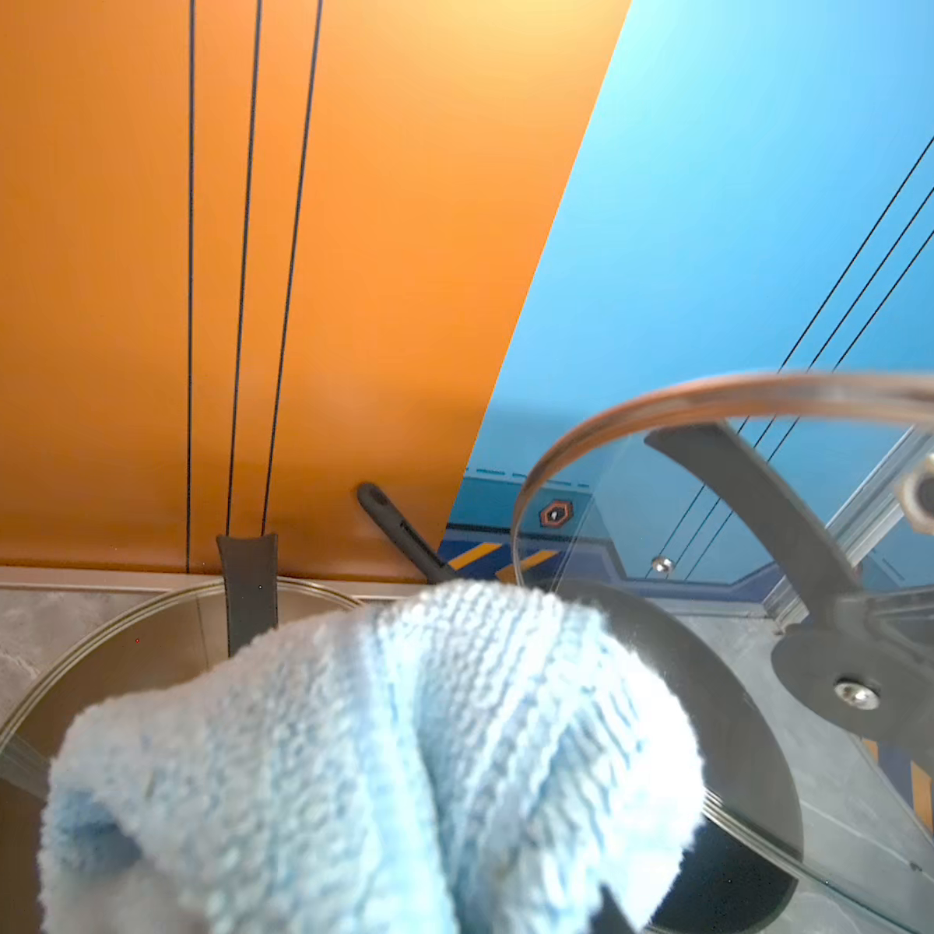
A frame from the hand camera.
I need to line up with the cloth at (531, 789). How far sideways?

0.3 inches right

